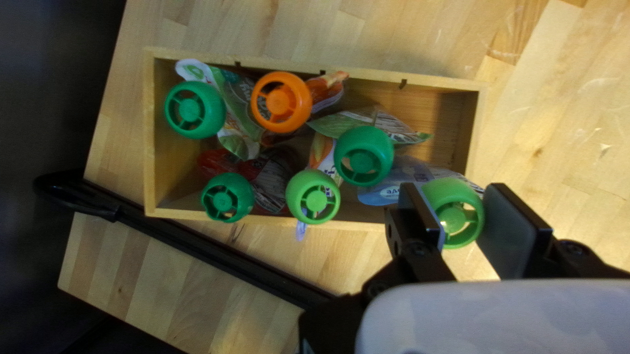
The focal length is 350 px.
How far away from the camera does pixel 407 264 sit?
0.109 m

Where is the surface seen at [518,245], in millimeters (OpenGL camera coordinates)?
(76, -23, -128)

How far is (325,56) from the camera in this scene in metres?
0.335

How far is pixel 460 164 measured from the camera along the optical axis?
0.967 ft

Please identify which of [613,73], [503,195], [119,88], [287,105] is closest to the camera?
[503,195]

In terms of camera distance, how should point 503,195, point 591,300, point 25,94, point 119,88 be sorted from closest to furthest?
point 591,300
point 503,195
point 119,88
point 25,94

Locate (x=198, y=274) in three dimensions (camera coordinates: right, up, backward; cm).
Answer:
(-13.5, -10.6, -40.4)

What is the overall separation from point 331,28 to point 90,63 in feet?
1.308

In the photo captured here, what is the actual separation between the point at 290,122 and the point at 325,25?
194mm

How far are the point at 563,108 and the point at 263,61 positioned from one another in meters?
0.265

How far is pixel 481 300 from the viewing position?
0.077 meters

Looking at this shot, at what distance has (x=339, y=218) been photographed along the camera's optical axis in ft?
0.935

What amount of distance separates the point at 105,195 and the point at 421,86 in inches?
13.93

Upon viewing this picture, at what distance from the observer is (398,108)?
323mm

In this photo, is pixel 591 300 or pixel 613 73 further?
pixel 613 73

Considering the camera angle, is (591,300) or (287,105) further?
(287,105)

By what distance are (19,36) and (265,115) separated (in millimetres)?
429

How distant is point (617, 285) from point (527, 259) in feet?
0.145

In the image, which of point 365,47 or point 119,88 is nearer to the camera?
point 365,47

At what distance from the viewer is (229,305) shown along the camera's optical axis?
1.323 ft

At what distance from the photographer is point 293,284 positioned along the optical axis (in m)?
0.369

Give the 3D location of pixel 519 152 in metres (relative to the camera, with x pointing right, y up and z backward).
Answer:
(0.190, 0.030, -0.319)

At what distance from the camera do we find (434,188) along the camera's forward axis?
0.162m
